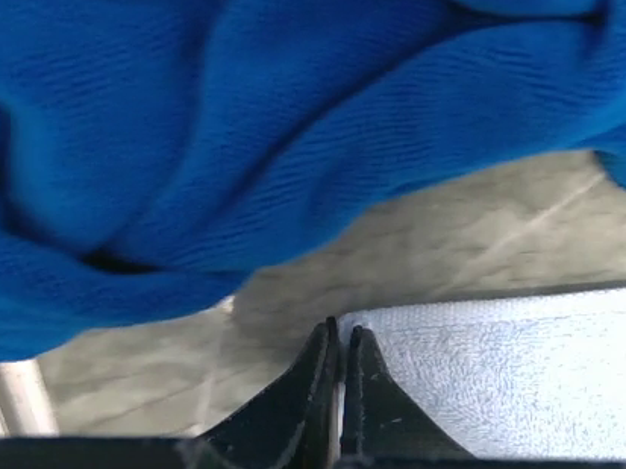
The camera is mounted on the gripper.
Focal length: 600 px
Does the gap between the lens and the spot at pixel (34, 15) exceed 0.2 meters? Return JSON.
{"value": false}
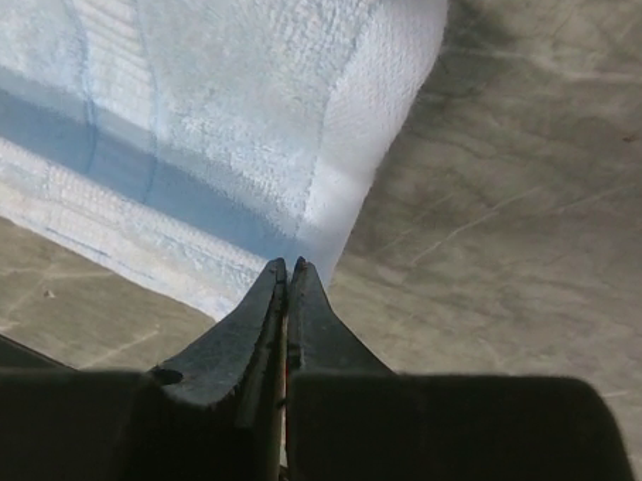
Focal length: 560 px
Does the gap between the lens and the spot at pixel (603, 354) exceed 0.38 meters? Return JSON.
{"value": false}
